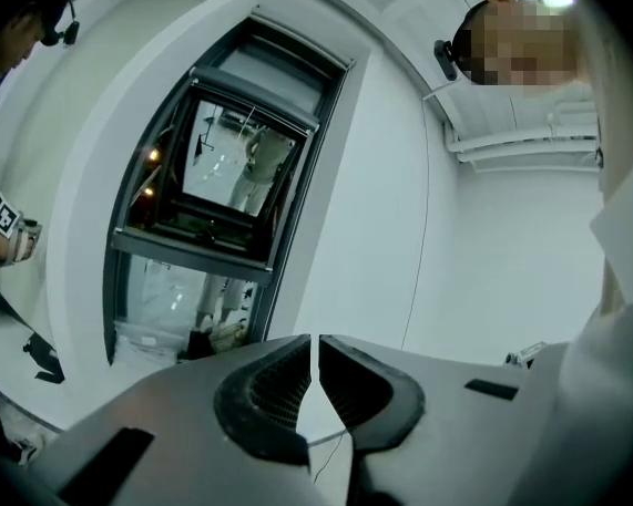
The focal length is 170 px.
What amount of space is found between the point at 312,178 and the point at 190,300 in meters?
0.895

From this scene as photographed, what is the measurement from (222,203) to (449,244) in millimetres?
1998

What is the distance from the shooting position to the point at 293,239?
0.795 meters

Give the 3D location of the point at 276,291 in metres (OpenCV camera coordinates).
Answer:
(-0.194, 0.189, 0.791)

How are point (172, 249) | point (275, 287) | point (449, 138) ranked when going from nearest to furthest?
point (172, 249), point (275, 287), point (449, 138)

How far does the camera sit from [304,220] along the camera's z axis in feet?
2.488

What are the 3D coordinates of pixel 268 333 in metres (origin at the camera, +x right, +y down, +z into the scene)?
(-0.236, 0.403, 0.768)

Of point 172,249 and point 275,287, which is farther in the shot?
point 275,287

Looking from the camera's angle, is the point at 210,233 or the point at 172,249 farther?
the point at 210,233

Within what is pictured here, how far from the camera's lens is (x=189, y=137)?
0.796 m

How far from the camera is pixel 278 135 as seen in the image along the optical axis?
87.4 centimetres

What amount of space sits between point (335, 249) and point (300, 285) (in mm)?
188

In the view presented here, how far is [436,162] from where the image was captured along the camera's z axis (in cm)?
110.0

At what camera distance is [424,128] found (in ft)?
3.263

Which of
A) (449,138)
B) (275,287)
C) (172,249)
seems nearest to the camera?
(172,249)

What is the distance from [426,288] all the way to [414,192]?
702mm

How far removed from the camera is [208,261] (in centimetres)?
63.8

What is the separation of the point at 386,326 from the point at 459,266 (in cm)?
109.0

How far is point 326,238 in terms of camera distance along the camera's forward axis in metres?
0.612

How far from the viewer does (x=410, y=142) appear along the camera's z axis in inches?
34.81

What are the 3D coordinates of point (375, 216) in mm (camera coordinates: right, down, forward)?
(269, -168, 742)

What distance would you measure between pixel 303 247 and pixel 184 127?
98.4 centimetres
